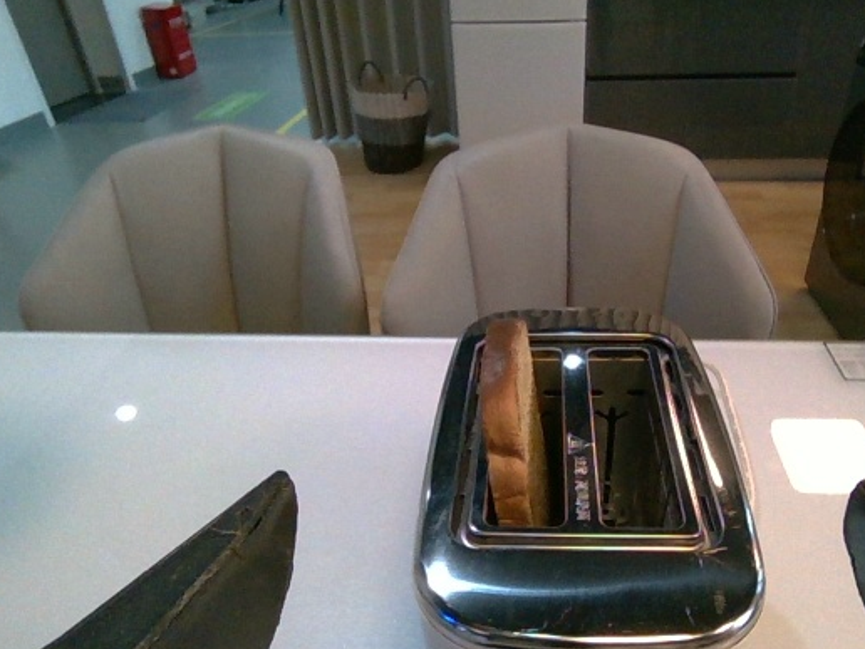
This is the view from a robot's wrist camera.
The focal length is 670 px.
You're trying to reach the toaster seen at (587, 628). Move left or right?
The toaster seen at (587, 628) is positioned to the gripper's right.
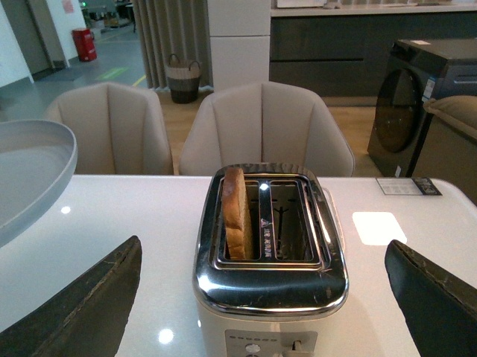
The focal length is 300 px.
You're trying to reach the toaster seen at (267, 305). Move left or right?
The toaster seen at (267, 305) is positioned to the gripper's right.
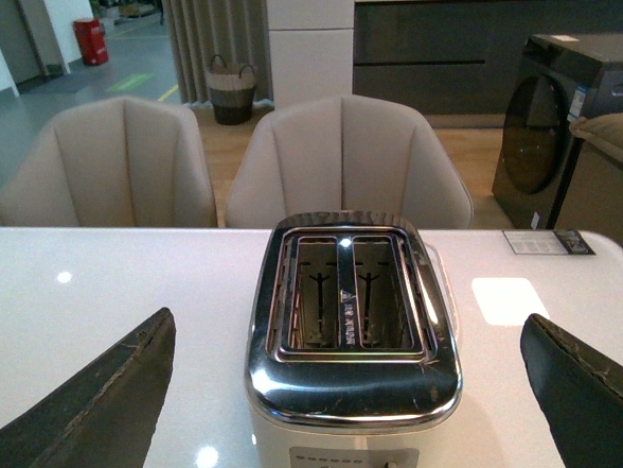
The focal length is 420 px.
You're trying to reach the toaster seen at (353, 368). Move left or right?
The toaster seen at (353, 368) is positioned to the gripper's right.
